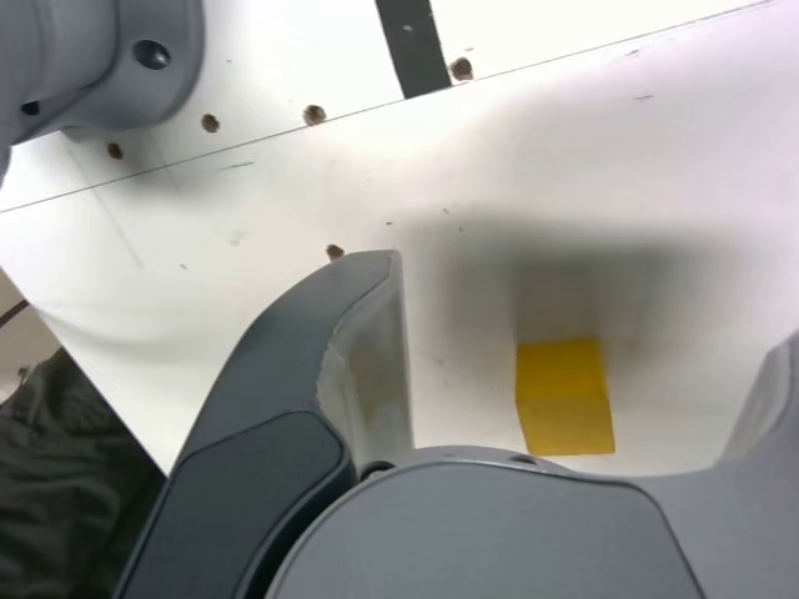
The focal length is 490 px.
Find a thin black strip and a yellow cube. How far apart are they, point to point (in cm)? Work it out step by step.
Thin black strip: at (412, 44), depth ~ 18.5 cm
Yellow cube: at (564, 397), depth ~ 21.9 cm
Difference across the image ~ 15.8 cm
Depth difference = 21.9 - 18.5 = 3.4 cm
Total distance = sqrt(difference across the image**2 + depth difference**2) = sqrt(15.8**2 + 3.4**2) = 16.2 cm
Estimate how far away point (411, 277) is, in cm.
24.4
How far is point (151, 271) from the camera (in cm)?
27.9
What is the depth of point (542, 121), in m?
0.190
